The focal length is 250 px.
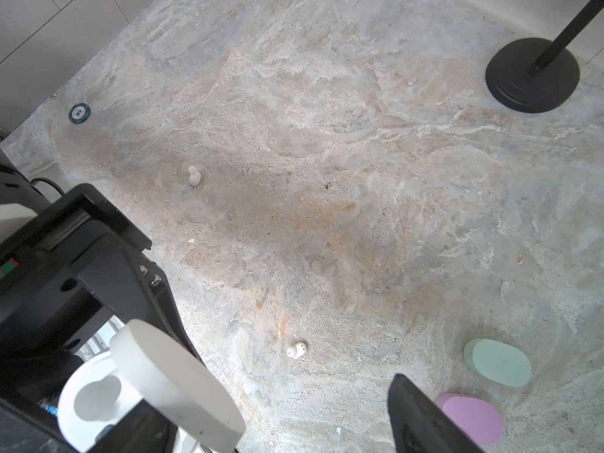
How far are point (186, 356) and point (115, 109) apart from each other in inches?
20.54

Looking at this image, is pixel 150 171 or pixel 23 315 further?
pixel 150 171

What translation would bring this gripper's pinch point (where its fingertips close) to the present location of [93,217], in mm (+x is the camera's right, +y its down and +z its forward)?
(-88, -61, 21)

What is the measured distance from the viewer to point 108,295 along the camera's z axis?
0.326ft

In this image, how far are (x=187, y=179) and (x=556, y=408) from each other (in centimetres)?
55.0

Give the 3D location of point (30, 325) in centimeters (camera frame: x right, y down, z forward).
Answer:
(-11.6, 3.9, 9.6)

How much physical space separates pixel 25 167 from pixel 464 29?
78.2 cm

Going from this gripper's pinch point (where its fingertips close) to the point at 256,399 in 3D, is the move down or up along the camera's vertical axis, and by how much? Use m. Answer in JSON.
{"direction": "down", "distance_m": 0.149}

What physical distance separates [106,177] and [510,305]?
61.7 centimetres

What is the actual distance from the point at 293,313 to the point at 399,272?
0.151 m

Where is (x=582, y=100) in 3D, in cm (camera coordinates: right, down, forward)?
(39.8, -16.7, 41.7)

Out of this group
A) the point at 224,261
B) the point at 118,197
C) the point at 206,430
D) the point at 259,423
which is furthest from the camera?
the point at 118,197

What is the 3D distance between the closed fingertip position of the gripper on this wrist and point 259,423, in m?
0.272

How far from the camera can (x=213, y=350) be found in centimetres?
32.3

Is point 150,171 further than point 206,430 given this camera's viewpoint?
Yes

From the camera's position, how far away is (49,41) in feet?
1.556

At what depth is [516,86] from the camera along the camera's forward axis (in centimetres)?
41.1

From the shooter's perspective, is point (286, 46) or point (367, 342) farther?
point (286, 46)

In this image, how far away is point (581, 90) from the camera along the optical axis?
422mm

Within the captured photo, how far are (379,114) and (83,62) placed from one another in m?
0.623

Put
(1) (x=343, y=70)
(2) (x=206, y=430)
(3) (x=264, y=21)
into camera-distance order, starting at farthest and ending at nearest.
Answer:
(3) (x=264, y=21) → (1) (x=343, y=70) → (2) (x=206, y=430)

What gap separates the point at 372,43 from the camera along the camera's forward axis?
46.6 centimetres

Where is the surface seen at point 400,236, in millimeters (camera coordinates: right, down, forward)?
(134, 15, 363)

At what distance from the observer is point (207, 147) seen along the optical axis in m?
0.417

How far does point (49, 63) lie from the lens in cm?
48.8

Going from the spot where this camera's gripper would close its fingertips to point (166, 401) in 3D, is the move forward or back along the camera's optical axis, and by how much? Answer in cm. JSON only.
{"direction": "back", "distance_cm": 1.8}

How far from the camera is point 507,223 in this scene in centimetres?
36.5
